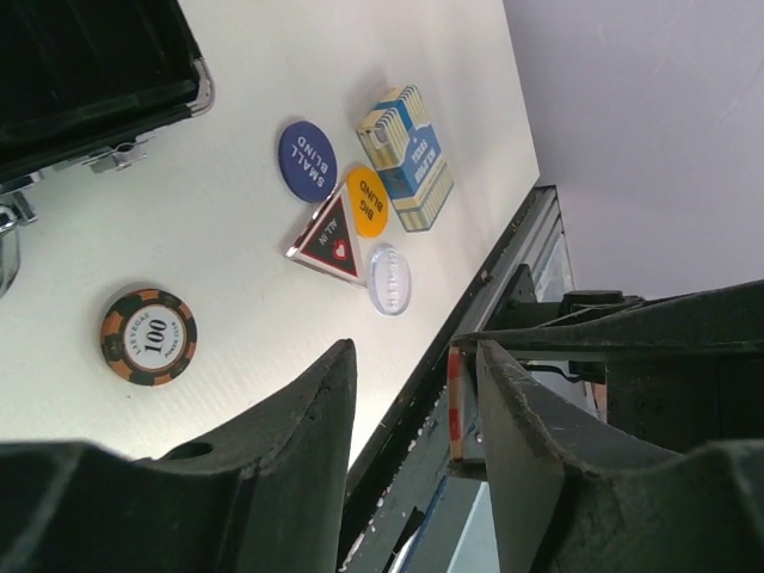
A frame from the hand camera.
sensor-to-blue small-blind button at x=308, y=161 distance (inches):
12
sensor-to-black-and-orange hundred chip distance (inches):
8
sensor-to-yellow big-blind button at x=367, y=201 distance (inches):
14
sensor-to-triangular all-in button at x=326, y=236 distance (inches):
13
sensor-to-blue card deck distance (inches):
15
